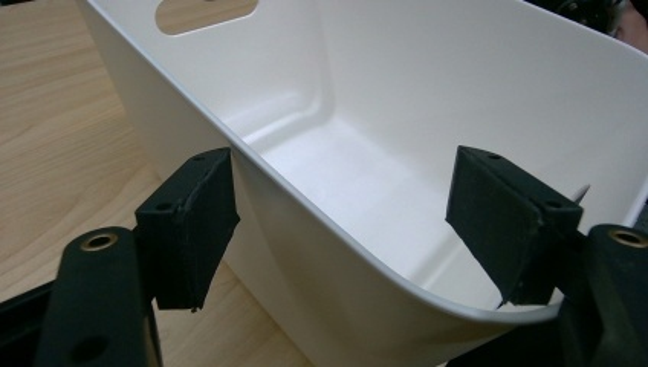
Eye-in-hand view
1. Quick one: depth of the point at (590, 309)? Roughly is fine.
61 mm.
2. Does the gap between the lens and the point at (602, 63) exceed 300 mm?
Nope.
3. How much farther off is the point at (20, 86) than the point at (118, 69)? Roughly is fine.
138 mm.
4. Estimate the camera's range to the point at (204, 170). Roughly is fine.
87 mm.
